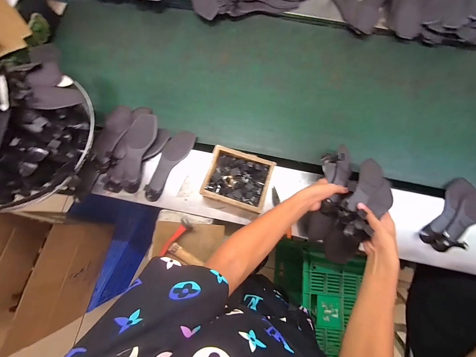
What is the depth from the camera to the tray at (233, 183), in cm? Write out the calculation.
Edge pixels: (207, 171), (267, 191)
Physical size across the line of sight ≈ 18.2 cm
Apparent size = √((267 - 207)² + (191 - 171)²) = 63 px
Focal length ≈ 200 px
Depth = focal length · physical size / apparent size = 200 · 18.2 / 63 = 57.8 cm
